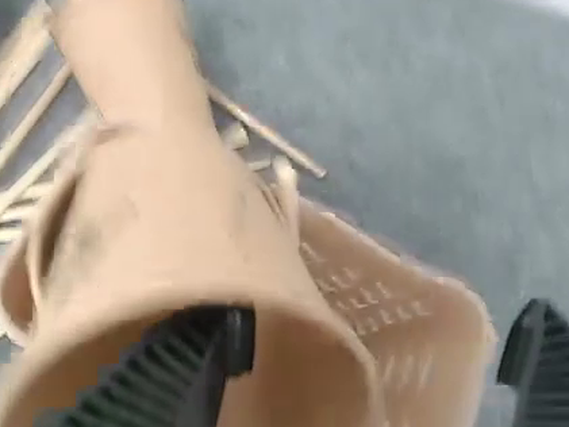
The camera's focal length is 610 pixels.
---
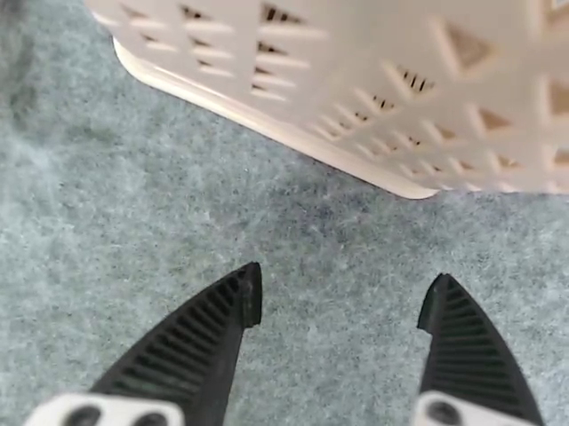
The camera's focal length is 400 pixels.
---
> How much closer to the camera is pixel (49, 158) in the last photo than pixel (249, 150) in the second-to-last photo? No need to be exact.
9 inches
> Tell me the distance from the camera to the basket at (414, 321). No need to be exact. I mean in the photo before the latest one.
approx. 10 inches
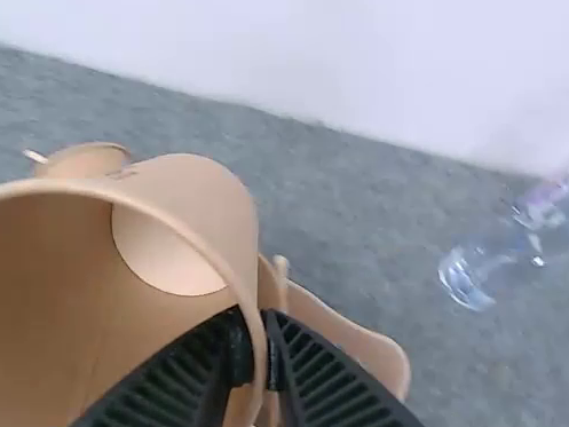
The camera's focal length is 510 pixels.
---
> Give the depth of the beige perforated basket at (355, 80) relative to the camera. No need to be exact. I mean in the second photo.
approx. 3 inches
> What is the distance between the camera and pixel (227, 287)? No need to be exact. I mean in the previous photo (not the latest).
approx. 4 inches
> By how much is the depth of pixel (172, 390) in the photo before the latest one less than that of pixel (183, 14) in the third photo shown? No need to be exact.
16 inches
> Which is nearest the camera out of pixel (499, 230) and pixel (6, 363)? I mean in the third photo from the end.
pixel (6, 363)
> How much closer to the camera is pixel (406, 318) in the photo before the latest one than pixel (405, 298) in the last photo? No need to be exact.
12 inches
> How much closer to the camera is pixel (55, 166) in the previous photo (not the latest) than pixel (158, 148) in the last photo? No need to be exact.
13 inches
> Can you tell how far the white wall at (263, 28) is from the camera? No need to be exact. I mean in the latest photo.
approx. 20 inches
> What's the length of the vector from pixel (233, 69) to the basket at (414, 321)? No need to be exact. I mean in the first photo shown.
approx. 8 inches
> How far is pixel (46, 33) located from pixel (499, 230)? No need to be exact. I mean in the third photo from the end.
approx. 12 inches
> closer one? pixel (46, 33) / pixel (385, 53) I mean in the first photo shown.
pixel (46, 33)
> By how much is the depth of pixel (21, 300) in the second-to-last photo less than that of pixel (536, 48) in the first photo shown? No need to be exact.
12 inches
